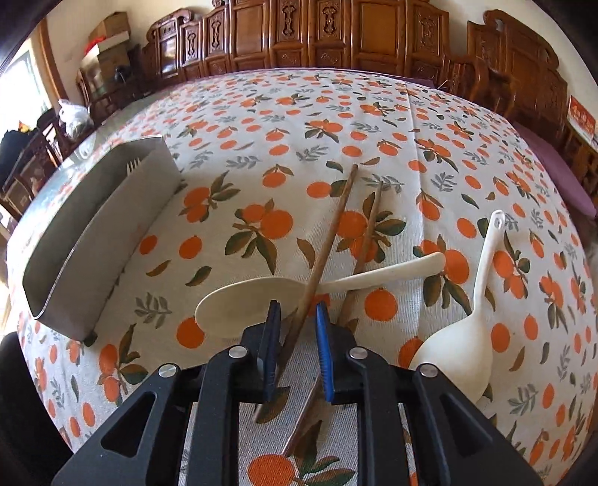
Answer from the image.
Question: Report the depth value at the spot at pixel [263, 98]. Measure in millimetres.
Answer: 337 mm.

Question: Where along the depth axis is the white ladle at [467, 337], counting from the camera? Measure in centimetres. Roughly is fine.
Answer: 9 cm.

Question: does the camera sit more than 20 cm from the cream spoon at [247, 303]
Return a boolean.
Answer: False

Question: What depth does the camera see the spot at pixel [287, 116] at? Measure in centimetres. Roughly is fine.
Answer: 28 cm.

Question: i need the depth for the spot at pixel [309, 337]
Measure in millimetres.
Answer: 123 mm.

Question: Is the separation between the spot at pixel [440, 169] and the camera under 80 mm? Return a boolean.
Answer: False

